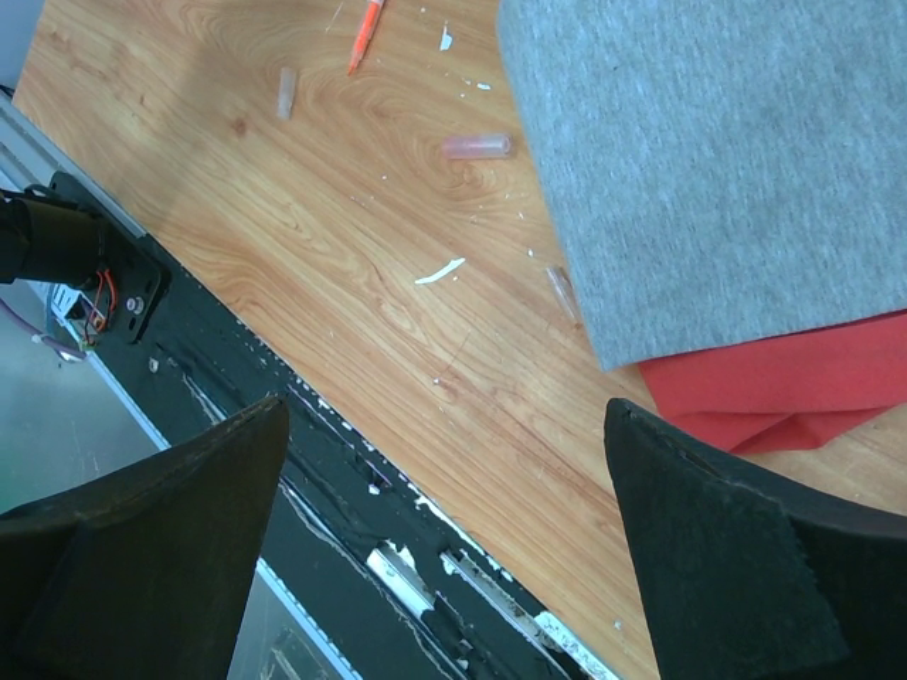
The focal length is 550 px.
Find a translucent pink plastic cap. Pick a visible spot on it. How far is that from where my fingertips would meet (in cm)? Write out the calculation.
Where the fingertips would meet: at (425, 409), depth ≈ 14.9 cm
Translucent pink plastic cap: at (475, 145), depth ≈ 29.7 cm
Forward = object depth − fingertip depth = 29.7 − 14.9 = 14.8 cm
Right of the fingertips ≈ 2.0 cm
Down from the fingertips ≈ -12.3 cm
Distance = √(forward² + right² + down²) = √(14.8² + 2.0² + (-12.3)²) = 19.3 cm
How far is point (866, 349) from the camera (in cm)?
19.3
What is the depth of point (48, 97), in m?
0.540
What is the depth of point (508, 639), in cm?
28.8
